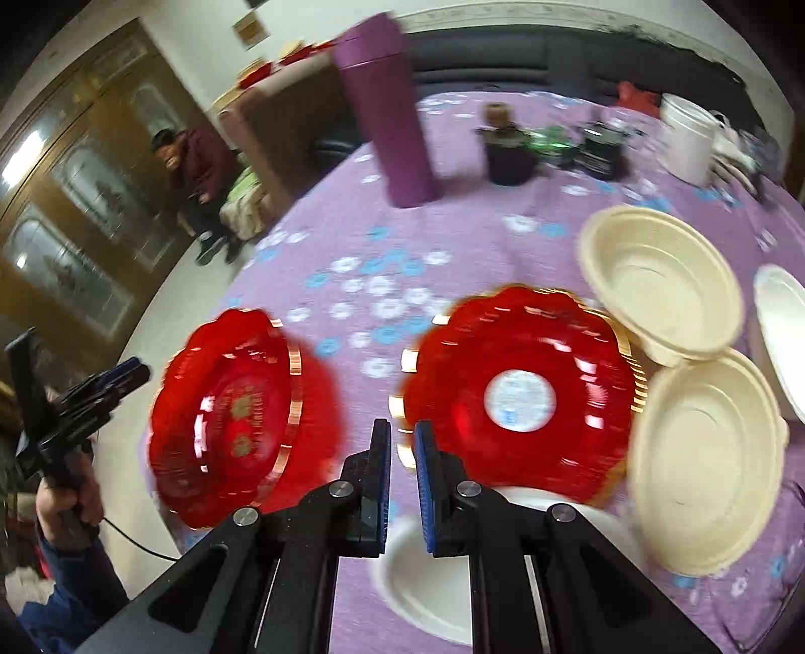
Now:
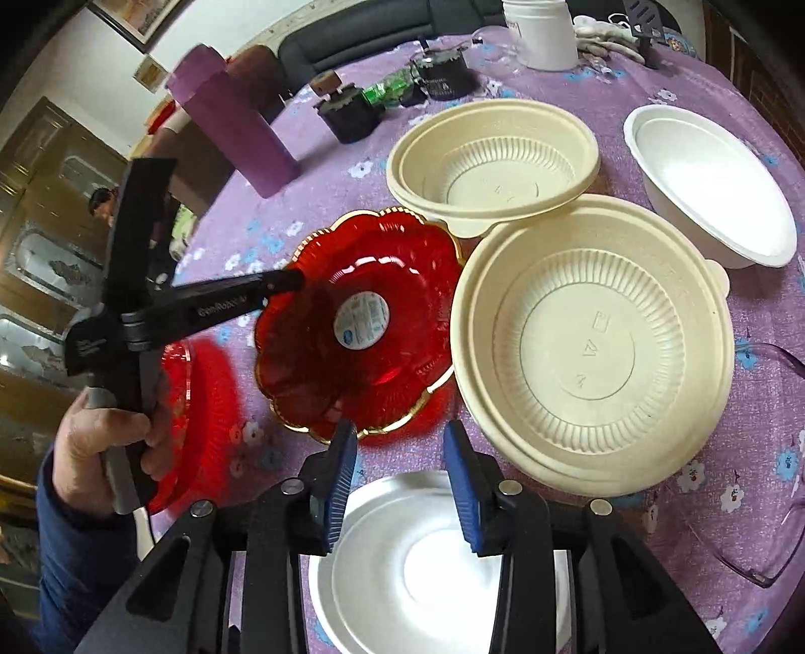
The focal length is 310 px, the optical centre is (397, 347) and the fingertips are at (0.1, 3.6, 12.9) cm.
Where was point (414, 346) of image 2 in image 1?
[579, 450]
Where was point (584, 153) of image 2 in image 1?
[732, 308]
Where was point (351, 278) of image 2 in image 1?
[524, 353]
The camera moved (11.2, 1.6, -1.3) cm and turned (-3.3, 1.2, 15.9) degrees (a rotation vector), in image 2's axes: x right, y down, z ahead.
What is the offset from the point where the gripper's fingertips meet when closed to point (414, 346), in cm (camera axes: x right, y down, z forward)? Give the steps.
Same point in image 1: (579, 450)
Lens distortion: too large to triangulate
Estimated depth ≈ 18.6 cm
Right of the camera = (x - centre x) · depth / focal length = (414 - 397) · 18.6 / 310 = 1.0 cm
Down from the camera = (y - centre y) · depth / focal length = (346 - 347) · 18.6 / 310 = -0.1 cm
Offset = (right, down, depth) - fingertips = (1.0, -0.1, 18.6) - (0.1, 3.6, 12.9) = (0.9, -3.7, 5.7) cm
Would the fingertips close on that exact spot? no
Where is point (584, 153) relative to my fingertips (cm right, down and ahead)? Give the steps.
Same point in image 1: (732, 308)
Lens distortion: too large to triangulate
Estimated depth ≈ 14.1 cm
Right of the camera ≈ 11.9 cm
Down from the camera ≈ -12.3 cm
Offset = (right, down, depth) - fingertips = (11.9, -12.3, 14.1) - (0.1, 3.6, 12.9) = (11.8, -15.9, 1.2) cm
Would the fingertips close on that exact spot? no
